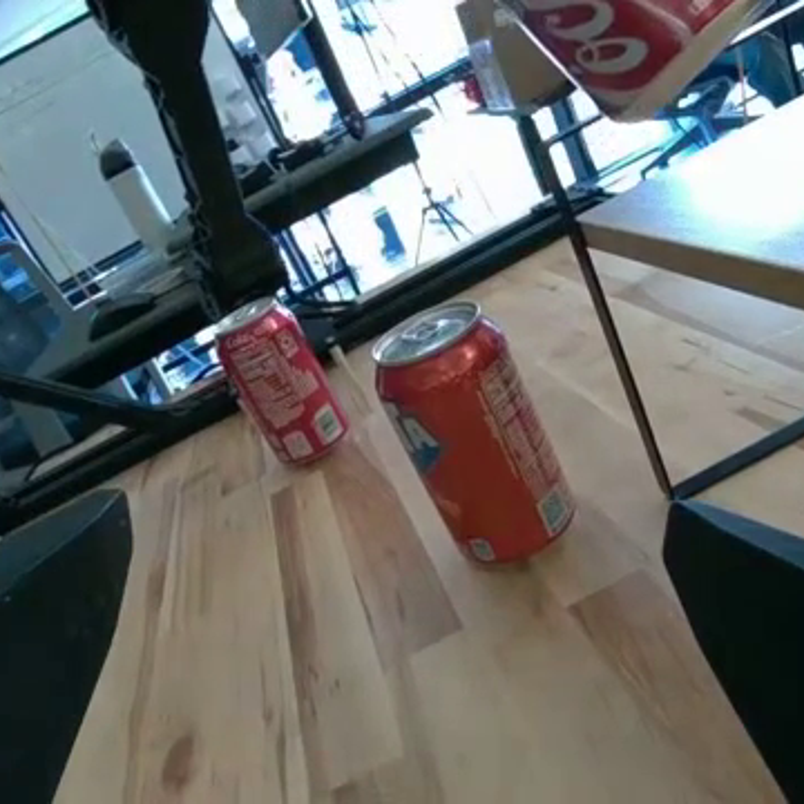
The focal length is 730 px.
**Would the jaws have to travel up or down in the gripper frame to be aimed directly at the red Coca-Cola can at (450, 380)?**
Down

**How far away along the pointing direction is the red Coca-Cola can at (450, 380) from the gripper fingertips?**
8.0 inches

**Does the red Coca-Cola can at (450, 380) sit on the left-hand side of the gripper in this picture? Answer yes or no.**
No

